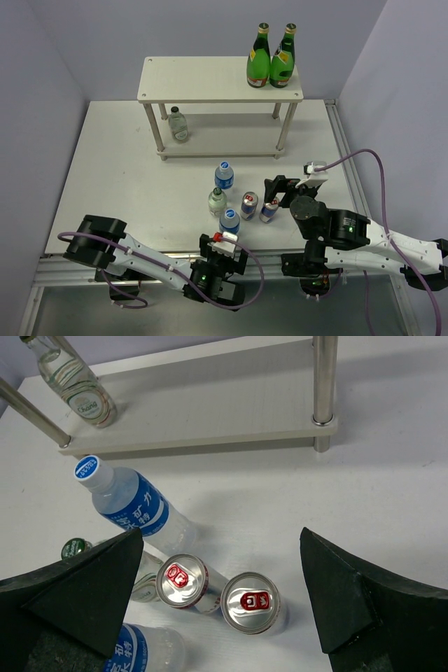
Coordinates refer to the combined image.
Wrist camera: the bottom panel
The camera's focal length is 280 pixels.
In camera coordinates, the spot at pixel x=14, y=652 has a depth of 68 millimeters.
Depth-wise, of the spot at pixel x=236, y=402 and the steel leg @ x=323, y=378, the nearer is the steel leg @ x=323, y=378.
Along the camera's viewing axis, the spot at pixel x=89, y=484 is 259 millimeters out.
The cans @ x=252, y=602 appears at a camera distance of 238 millimeters.
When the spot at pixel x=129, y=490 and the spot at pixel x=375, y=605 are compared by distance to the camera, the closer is the spot at pixel x=375, y=605.
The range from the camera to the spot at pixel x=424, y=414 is 415 millimeters.
